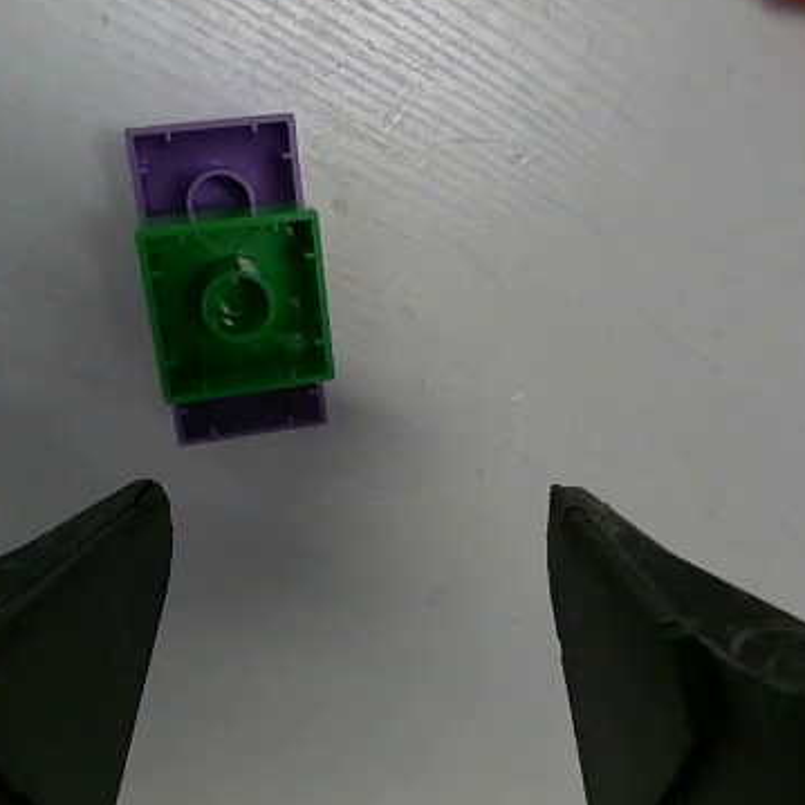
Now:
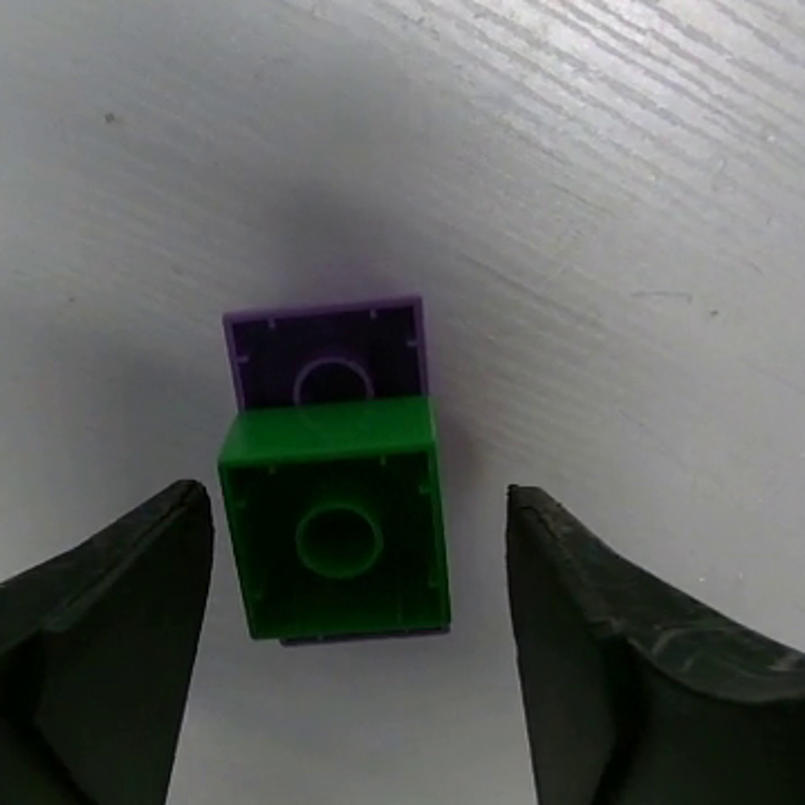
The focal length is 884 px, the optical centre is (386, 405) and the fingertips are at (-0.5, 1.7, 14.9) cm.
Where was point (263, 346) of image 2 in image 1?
[159, 157]
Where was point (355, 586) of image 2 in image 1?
[250, 352]
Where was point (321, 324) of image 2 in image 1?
[209, 138]
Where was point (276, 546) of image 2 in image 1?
[182, 318]
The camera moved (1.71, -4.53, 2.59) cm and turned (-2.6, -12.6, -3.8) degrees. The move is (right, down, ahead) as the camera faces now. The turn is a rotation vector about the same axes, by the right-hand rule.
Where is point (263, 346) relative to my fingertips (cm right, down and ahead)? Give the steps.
In image 1: (159, 157)
Lens distortion: small
Corrected for the turn = (159, 157) rotated by (2.6, 12.6, 3.8) degrees = (374, 113)
Shift in y = 113 - 346 = -233 px
Pixels from centre = 113 - 405 = -292 px
Depth = (focal length × move down - pixels from centre × move ahead) / shift = (884 × (-4.53) - (-292) × 2.59) / (-233) = (-4004.52 - (-756.28)) / (-233) = -3248.24 / (-233) = 13.9 cm
Right of the camera = (x - centre x) × depth / focal length = (263 - 386) × 13.9 / 884 = -1.9 cm
Down from the camera = (y - centre y) × depth / focal length = (346 - 405) × 13.9 / 884 = -0.9 cm
From the fingertips = (right, down, depth) - fingertips = (-1.9, -0.9, 13.9) - (-0.5, 1.7, 14.9) = (-1.4, -2.6, -1.0) cm
Between the fingers? no
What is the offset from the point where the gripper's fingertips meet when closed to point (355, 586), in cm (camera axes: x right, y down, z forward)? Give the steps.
In image 1: (250, 352)
Lens distortion: small
Corrected for the turn = (250, 352) rotated by (2.6, 12.6, 3.8) degrees = (450, 310)
Shift in y = 310 - 586 = -276 px
Pixels from centre = 310 - 405 = -95 px
Depth = (focal length × move down - pixels from centre × move ahead) / shift = (884 × (-4.53) - (-95) × 2.59) / (-276) = (-4004.52 - (-246.05)) / (-276) = -3758.47 / (-276) = 13.6 cm
Right of the camera = (x - centre x) × depth / focal length = (355 - 386) × 13.6 / 884 = -0.5 cm
Down from the camera = (y - centre y) × depth / focal length = (586 - 405) × 13.6 / 884 = 2.8 cm
From the fingertips = (right, down, depth) - fingertips = (-0.5, 2.8, 13.6) - (-0.5, 1.7, 14.9) = (0.0, 1.1, -1.3) cm
Between the fingers? yes
